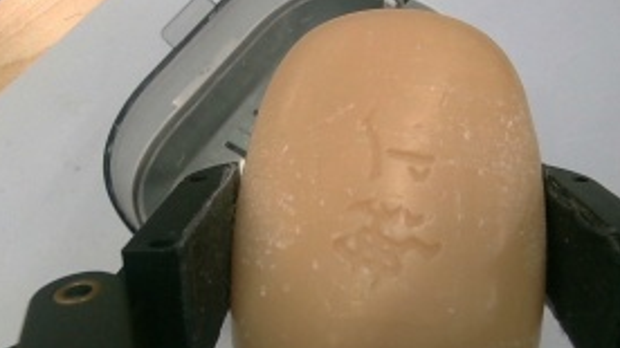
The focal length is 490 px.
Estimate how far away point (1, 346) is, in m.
0.18
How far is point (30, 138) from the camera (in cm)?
21.1
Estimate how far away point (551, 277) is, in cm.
9.7
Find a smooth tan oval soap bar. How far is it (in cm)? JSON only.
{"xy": [389, 227], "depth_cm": 7.9}
